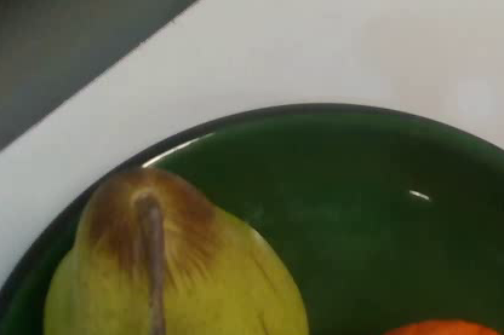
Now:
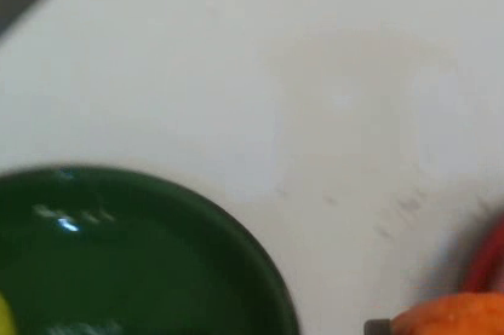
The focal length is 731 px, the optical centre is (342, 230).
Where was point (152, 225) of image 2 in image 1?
[479, 224]
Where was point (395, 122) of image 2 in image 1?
out of view
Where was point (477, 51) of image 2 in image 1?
out of view
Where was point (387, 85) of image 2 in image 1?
out of view
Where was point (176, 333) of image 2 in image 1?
out of view
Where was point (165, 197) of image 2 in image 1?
out of view
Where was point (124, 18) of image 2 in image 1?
out of view
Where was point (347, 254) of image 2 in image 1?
out of view
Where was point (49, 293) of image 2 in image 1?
[333, 292]
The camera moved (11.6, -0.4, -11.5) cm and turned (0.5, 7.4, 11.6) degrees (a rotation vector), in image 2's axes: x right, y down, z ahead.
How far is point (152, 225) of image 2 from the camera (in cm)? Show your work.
Same point in image 1: (479, 224)
Lens distortion: small
With the camera's turn undone = (479, 224) rotated by (-0.5, -7.4, -11.6) degrees = (380, 213)
Shift in x = 380 - 152 = 228 px
Pixels from centre = 380 - 342 = 38 px
Depth = (focal length × move right - pixels from centre × move ahead) / shift = (731 × 11.6 - 38 × (-11.5)) / 228 = (8479.6 - (-437)) / 228 = 8916.6 / 228 = 39.1 cm
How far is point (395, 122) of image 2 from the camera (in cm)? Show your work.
Same point in image 1: out of view, so can't triangulate
Depth by eye ≈ 46.8 cm
